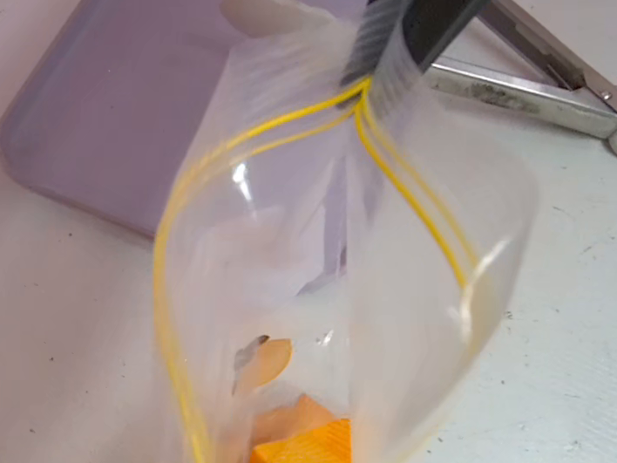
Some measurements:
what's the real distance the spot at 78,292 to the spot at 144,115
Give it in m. Just about 0.119 m.
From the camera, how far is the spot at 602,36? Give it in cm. Maybe 43.5 cm.
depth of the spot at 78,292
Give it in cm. 29.4 cm from the camera.
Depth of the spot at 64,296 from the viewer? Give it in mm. It's about 292 mm away.
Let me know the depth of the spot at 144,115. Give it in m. 0.362 m.
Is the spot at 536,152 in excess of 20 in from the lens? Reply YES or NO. NO
